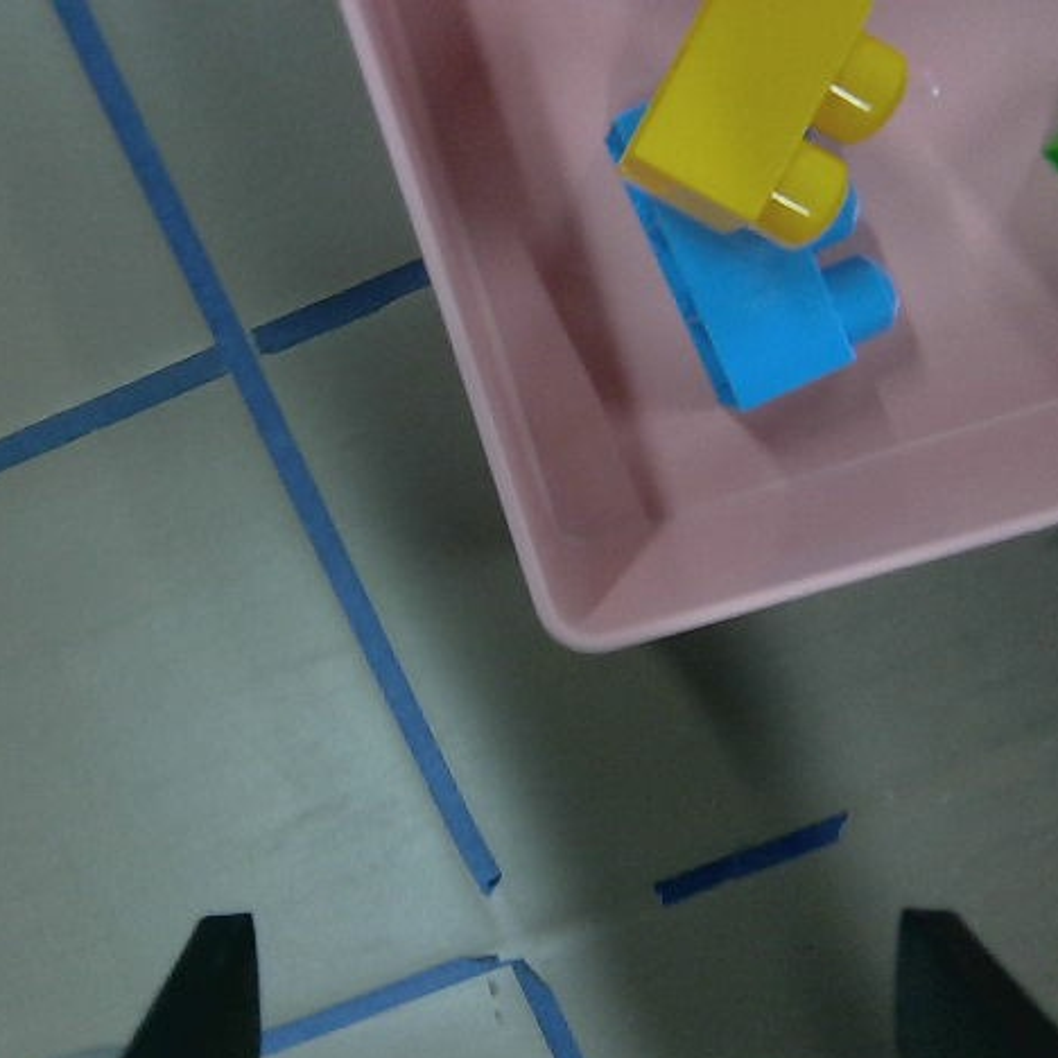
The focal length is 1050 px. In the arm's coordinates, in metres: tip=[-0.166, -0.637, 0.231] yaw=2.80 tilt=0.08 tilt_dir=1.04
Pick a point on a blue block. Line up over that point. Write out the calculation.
Blue block: pixel (774, 317)
Going straight down, the gripper lands at: (544, 584)
Error right in the image ≈ 0.071 m
Error up in the image ≈ 0.095 m
Image right, in the arm's axes = (cos(yaw), sin(yaw)) = (cos(2.80), sin(2.80)) = (-0.942, 0.335)
Image up, in the arm's axes = (-sin(yaw), cos(yaw)) = (-0.335, -0.942)
Move = error right · image right + error up · image up = 0.071 · (-0.942, 0.335) + 0.095 · (-0.335, -0.942) = (-0.099, -0.066) m
New position = tip + move = (-0.166, -0.637) + (-0.099, -0.066) = (-0.265, -0.703) m
Length of the move = √((-0.099)² + (-0.066)²) = 0.119 m
Lined up before the move (within 0.02 m)? 0.119 ≥ 0.02, so no
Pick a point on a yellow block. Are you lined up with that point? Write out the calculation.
Yellow block: pixel (769, 68)
Going straight down, the gripper lands at: (544, 584)
Error right in the image ≈ 0.058 m
Error up in the image ≈ 0.161 m
Image right, in the arm's axes = (cos(yaw), sin(yaw)) = (cos(2.80), sin(2.80)) = (-0.942, 0.335)
Image up, in the arm's axes = (-sin(yaw), cos(yaw)) = (-0.335, -0.942)
Move = error right · image right + error up · image up = 0.058 · (-0.942, 0.335) + 0.161 · (-0.335, -0.942) = (-0.109, -0.132) m
New position = tip + move = (-0.166, -0.637) + (-0.109, -0.132) = (-0.275, -0.769) m
Length of the move = √((-0.109)² + (-0.132)²) = 0.171 m
Lined up (within 0.02 m)? 0.171 ≥ 0.02, so no
